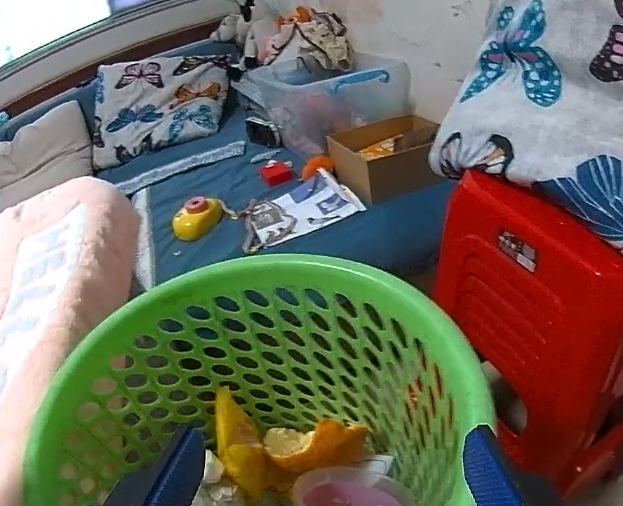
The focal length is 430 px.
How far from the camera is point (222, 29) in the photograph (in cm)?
177.7

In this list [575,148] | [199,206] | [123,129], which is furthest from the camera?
[123,129]

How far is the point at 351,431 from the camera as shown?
30.5 centimetres

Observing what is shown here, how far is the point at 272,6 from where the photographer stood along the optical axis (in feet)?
5.659

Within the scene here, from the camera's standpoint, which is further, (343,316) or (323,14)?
(323,14)

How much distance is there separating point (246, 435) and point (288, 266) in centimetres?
14.6

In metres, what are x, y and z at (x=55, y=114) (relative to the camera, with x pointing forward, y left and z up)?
(1.613, 1.127, 0.652)

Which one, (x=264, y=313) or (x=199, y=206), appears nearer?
(x=264, y=313)

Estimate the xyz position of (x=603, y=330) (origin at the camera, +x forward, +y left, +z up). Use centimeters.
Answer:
(33.0, -27.0, -6.2)

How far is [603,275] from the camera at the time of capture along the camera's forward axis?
323 millimetres

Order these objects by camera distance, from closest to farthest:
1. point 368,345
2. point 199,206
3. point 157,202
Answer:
point 368,345
point 199,206
point 157,202

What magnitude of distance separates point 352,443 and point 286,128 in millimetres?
1032

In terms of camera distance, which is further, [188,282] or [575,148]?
[575,148]

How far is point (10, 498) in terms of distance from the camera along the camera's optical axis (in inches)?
6.86

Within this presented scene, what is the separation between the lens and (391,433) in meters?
0.323

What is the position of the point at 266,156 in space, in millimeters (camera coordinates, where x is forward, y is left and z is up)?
(1271, 135, 291)

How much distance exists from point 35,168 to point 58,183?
178mm

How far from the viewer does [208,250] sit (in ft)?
3.008

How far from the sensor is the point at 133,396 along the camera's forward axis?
0.957 ft

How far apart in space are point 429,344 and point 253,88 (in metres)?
1.593

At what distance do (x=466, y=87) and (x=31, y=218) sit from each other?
26.05 inches

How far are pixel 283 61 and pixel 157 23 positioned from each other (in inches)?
52.18

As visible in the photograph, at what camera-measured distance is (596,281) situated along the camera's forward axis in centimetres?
32.8
